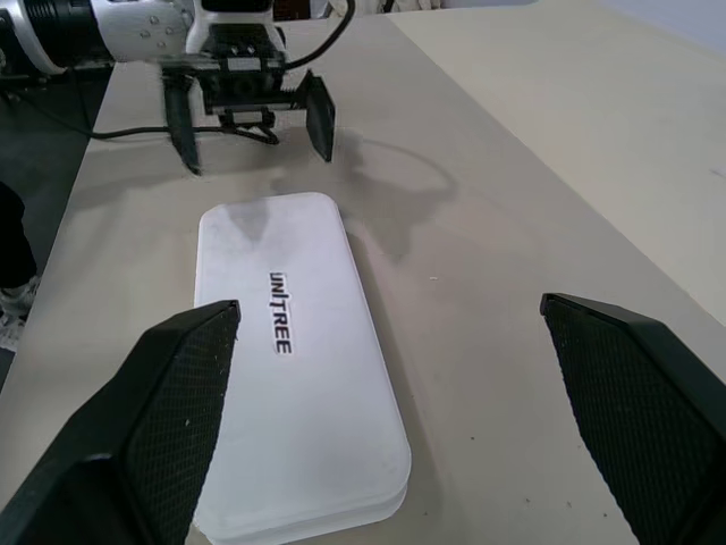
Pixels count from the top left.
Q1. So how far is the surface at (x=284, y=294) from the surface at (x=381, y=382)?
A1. About 7.4 cm

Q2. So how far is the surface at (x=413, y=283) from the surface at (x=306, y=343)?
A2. About 8.0 cm

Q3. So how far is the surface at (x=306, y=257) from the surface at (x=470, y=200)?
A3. About 13.8 cm

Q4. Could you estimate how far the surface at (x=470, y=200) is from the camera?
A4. About 32.9 cm

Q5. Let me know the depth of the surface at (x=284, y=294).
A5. About 24.4 cm

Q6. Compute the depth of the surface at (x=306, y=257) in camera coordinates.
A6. About 26.4 cm

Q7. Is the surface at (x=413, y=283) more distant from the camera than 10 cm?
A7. Yep

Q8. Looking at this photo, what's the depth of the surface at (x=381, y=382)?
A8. About 20.6 cm

